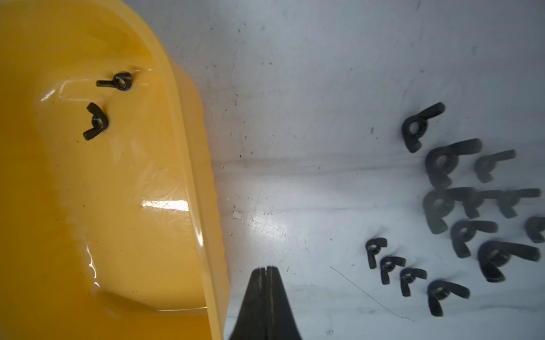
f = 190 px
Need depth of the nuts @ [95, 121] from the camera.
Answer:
Roughly 15.2 centimeters
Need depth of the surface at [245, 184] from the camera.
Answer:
Roughly 16.2 centimeters
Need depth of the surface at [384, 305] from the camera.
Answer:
Roughly 17.9 centimeters
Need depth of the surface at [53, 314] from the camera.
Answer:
Roughly 16.2 centimeters
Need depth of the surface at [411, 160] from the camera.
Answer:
Roughly 15.1 centimeters
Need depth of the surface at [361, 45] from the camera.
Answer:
Roughly 13.6 centimeters
